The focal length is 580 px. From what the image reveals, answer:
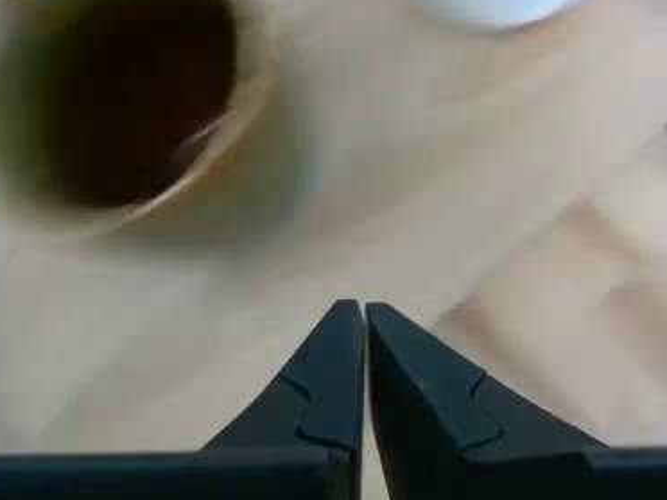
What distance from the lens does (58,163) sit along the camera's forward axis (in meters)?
0.205

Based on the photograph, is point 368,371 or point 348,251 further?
point 348,251

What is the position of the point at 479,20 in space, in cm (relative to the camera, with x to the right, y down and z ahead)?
(6.2, -9.8, 24.7)

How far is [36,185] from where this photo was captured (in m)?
0.186

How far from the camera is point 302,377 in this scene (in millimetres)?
74

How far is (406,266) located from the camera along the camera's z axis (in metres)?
0.249

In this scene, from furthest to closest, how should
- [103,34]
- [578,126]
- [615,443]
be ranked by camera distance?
[615,443]
[578,126]
[103,34]

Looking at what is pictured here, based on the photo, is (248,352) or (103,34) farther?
(248,352)

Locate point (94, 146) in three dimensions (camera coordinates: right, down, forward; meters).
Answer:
(-0.095, -0.042, 0.229)

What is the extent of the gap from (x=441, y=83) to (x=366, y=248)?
0.082 meters

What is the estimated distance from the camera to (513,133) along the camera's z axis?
25.0cm

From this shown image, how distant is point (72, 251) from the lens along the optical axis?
0.266 metres

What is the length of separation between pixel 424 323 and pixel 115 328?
136mm

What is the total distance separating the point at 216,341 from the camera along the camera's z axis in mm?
256

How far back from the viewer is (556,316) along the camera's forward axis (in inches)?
14.73

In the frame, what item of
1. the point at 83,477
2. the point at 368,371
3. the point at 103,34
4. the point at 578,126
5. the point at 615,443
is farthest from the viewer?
the point at 615,443

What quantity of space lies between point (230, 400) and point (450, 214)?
0.122 metres

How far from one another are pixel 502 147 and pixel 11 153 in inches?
7.40

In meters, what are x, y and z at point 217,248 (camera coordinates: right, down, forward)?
(-0.053, -0.001, 0.267)

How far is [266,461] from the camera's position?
3.6 centimetres

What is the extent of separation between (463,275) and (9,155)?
0.174 meters

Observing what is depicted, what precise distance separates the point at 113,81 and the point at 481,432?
21.1cm

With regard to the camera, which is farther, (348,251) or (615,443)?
(615,443)
